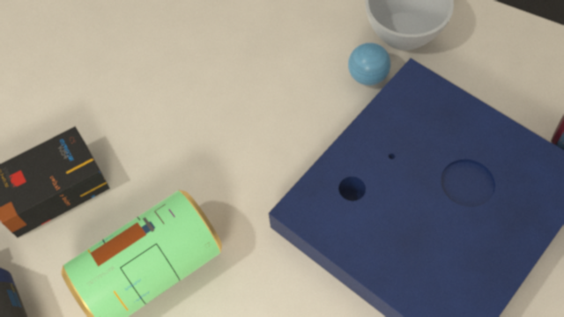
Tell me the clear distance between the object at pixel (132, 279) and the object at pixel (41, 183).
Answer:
Roughly 2.5 inches
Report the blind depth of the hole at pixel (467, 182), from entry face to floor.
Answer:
Roughly 0.2 inches
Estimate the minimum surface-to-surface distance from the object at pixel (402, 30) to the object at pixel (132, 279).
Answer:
Roughly 10.0 inches
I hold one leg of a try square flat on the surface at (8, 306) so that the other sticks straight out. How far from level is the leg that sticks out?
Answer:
Roughly 33°
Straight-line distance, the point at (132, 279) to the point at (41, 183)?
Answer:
Roughly 5.5 inches
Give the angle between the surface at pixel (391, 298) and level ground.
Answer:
Roughly 1°
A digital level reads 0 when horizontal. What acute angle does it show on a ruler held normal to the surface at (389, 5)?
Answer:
Roughly 29°
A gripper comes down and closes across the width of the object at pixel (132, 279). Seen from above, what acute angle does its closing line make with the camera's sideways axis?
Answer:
Roughly 58°
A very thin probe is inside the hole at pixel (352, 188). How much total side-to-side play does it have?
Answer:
Roughly 1.0 inches
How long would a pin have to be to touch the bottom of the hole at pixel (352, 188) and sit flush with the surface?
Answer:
Roughly 1.1 inches
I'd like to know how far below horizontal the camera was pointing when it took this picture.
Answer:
Roughly 61°
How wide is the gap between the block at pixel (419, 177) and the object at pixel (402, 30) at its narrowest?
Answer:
Roughly 0.7 inches
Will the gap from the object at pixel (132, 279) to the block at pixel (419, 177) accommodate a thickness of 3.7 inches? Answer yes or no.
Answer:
No
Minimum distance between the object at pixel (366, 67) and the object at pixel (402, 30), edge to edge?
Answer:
Roughly 0.4 inches
